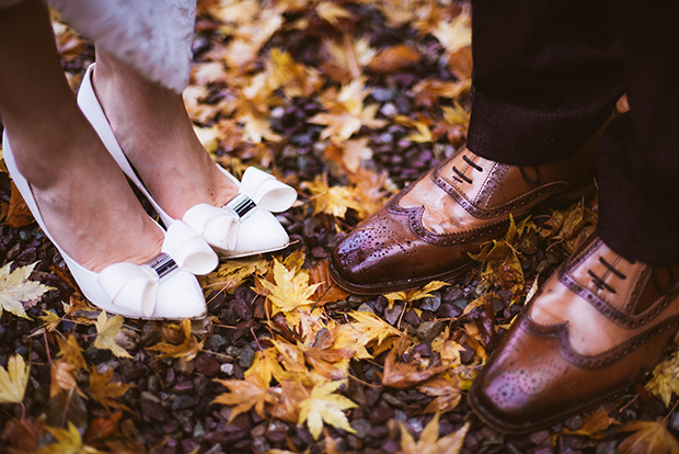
Q1. distance the brown leather brogue shoe near (449,219) and the bow on white shoe near (151,274)
Give it in centimeters. Tell me briefly.
A1. The distance is about 24 cm.

Q2. distance the yellow maple leaf near (347,113) and the white bridal flat shoe near (209,219)
Give it in centimeters. Tell me briefly.
A2. The distance is about 26 cm.

Q3. distance the surface at (501,265) and the surface at (576,195)
Give it in centimeters. Tell me briefly.
A3. The distance is about 10 cm.

Q4. distance the surface at (453,359) and the surface at (424,236)
Give it in centimeters. Tell me briefly.
A4. The distance is about 10 cm.

Q5. Range to the white bridal flat shoe near (209,219)? Give it in centimeters. Tell me briefly.
A5. 45 cm, roughly.

Q6. farther from camera: the surface at (453,359) or the yellow maple leaf near (347,113)? Tell me briefly.
A6. That's the yellow maple leaf near (347,113).

